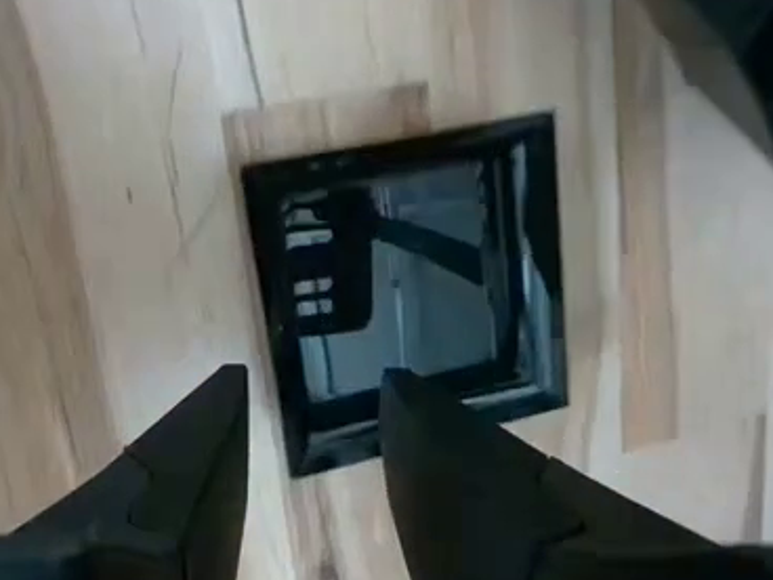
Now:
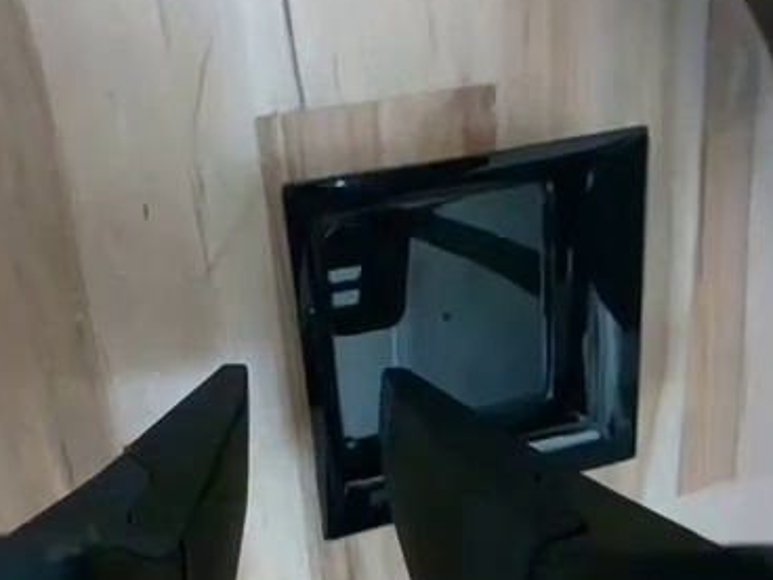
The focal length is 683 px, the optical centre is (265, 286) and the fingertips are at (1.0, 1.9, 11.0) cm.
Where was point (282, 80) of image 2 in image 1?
[242, 83]
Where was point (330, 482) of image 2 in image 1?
[298, 435]
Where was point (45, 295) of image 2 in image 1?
[45, 271]
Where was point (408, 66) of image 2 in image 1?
[349, 70]
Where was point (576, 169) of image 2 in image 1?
[502, 145]
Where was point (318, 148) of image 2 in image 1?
[275, 138]
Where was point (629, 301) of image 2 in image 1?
[550, 266]
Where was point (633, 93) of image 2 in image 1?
[549, 86]
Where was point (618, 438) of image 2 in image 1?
[554, 390]
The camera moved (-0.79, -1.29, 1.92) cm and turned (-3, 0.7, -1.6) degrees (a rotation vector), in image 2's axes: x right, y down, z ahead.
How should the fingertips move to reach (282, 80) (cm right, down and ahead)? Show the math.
Match in image 1: (242, 83)
Lens distortion: small
Corrected for the turn = (242, 83) rotated by (3, -0.7, 1.6) degrees = (239, 43)
Disparity in x = 239 - 282 = -43 px
Pixels from centre = 239 - 265 = -26 px
Depth = (focal length * move right - pixels from centre * move ahead) / disparity = (683 * (-0.79) - (-26) * 1.92) / (-43) = (-539.57 - (-49.92)) / (-43) = -489.65 / (-43) = 11.4 cm
Right of the camera = (x - centre x) * depth / focal length = (282 - 265) * 11.4 / 683 = 0.3 cm
Down from the camera = (y - centre y) * depth / focal length = (80 - 286) * 11.4 / 683 = -3.4 cm
Offset = (right, down, depth) - fingertips = (0.3, -3.4, 11.4) - (1.0, 1.9, 11.0) = (-0.7, -5.3, 0.4) cm
Between the fingers? no
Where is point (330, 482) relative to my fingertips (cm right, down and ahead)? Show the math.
Match in image 1: (298, 435)
Lens distortion: small
Corrected for the turn = (298, 435) rotated by (3, -0.7, 1.6) degrees = (286, 399)
Disparity in y = 399 - 482 = -83 px
Pixels from centre = 399 - 286 = 113 px
Depth = (focal length * move down - pixels from centre * move ahead) / disparity = (683 * (-1.29) - 113 * 1.92) / (-83) = (-881.07 - 216.96) / (-83) = -1098.03 / (-83) = 13.2 cm
Right of the camera = (x - centre x) * depth / focal length = (330 - 265) * 13.2 / 683 = 1.3 cm
Down from the camera = (y - centre y) * depth / focal length = (482 - 286) * 13.2 / 683 = 3.8 cm
Offset = (right, down, depth) - fingertips = (1.3, 3.8, 13.2) - (1.0, 1.9, 11.0) = (0.3, 1.9, 2.2) cm
Between the fingers? no
